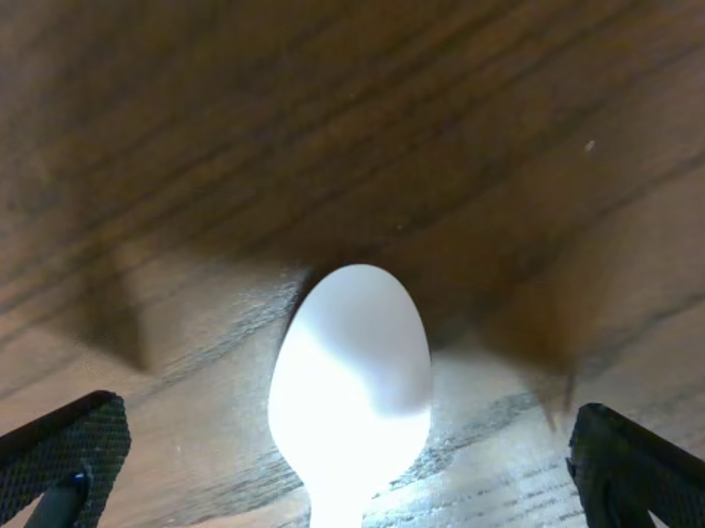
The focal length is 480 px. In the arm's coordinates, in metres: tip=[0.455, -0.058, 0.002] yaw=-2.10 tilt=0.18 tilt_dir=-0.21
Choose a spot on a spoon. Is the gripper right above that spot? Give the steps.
Spoon: at (351, 380)
Going straight down, the gripper lands at: (346, 419)
Error right in the picture ≈ 0.001 m
Error up in the picture ≈ 0.010 m
Picture right, in the arm's axes = (cos(yaw), sin(yaw)) = (cos(-2.10), sin(-2.10)) = (-0.505, -0.863)
Picture up, in the arm's axes = (-sin(yaw), cos(yaw)) = (0.863, -0.505)
Move = error right × picture right + error up × picture up = 0.001 × (-0.505, -0.863) + 0.010 × (0.863, -0.505) = (0.008, -0.006) m
New position = tip + move = (0.455, -0.058) + (0.008, -0.006) = (0.463, -0.064) m
Length of the move = √(0.008² + (-0.006)²) = 0.010 m
Lined up (within 0.02 m)? 0.010 < 0.02, so yes
